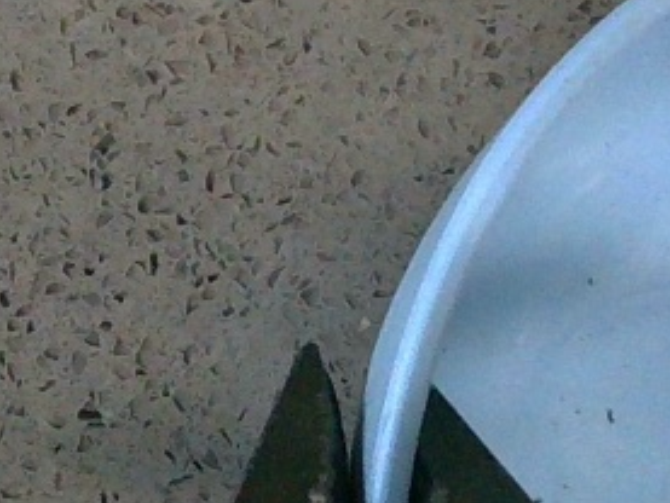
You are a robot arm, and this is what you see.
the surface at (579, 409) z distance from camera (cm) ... 14.0
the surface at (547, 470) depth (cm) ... 13.8
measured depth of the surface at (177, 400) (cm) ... 14.2
